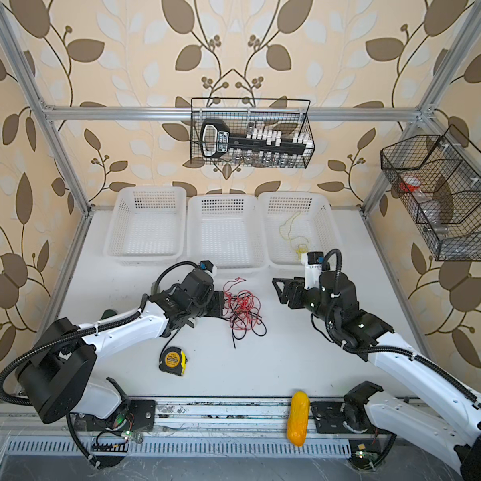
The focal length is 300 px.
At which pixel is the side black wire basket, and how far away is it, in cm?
(465, 210), 73.7 cm
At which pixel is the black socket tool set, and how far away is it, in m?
(265, 146), 0.837 m
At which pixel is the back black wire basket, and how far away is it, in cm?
(248, 133), 83.1 cm
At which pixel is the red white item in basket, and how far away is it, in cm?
(411, 183), 81.9 cm
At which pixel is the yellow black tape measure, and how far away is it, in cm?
(173, 360), 81.6 cm
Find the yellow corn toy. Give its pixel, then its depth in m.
(297, 423), 0.707 m
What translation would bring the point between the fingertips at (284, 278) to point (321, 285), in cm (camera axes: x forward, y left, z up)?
-20.1, -2.4, 1.4
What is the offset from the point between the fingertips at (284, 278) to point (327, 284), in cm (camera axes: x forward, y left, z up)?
-20.3, -3.6, 1.6
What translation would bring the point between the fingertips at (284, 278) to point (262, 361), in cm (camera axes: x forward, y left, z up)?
3.3, 5.4, -24.0
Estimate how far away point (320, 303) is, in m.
0.639
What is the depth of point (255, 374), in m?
0.817
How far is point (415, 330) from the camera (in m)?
0.940
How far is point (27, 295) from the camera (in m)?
0.892
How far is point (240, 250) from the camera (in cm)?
109.0
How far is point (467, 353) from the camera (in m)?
0.785
